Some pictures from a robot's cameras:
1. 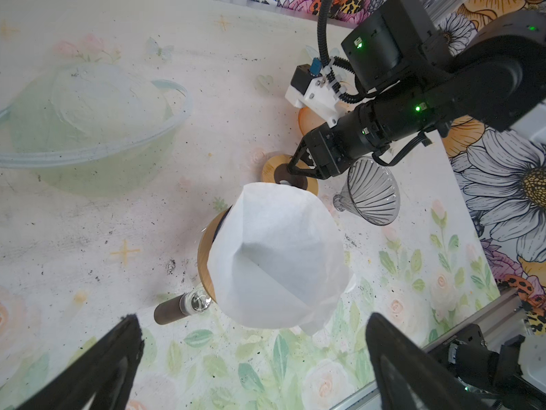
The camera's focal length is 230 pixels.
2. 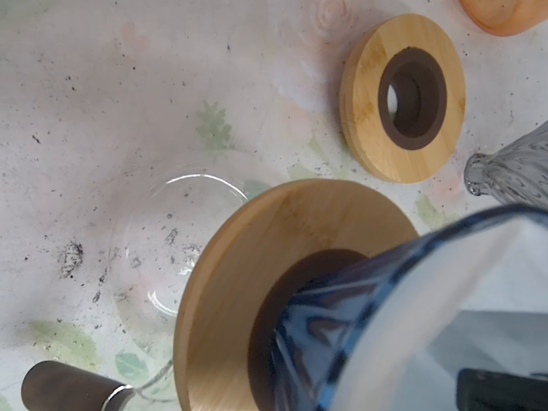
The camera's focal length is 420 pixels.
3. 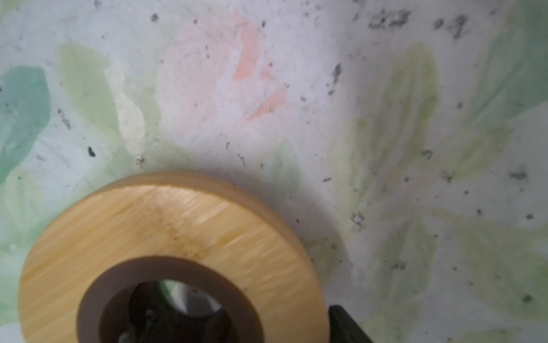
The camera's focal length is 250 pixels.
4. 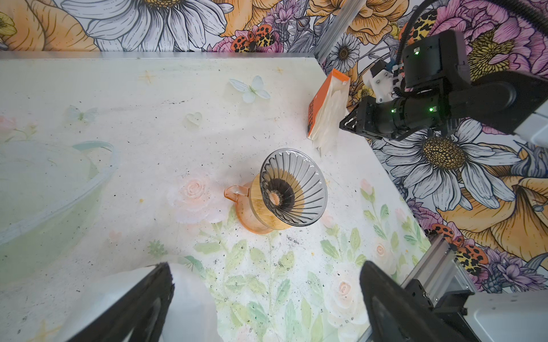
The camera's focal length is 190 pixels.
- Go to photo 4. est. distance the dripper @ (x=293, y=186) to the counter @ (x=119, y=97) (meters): 0.386
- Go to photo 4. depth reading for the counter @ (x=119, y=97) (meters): 0.391
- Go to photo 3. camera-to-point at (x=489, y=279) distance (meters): 0.112
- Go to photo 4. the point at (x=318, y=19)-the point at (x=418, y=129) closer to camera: point at (x=418, y=129)
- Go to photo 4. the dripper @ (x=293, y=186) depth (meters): 0.332
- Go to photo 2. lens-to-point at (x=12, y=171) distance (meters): 0.188
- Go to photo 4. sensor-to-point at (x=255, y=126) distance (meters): 0.495
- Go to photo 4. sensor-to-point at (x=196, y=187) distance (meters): 0.376
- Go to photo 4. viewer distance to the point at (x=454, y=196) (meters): 0.559
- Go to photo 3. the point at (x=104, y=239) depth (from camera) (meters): 0.069
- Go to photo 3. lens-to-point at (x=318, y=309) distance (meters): 0.077
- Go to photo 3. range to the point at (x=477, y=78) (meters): 0.092
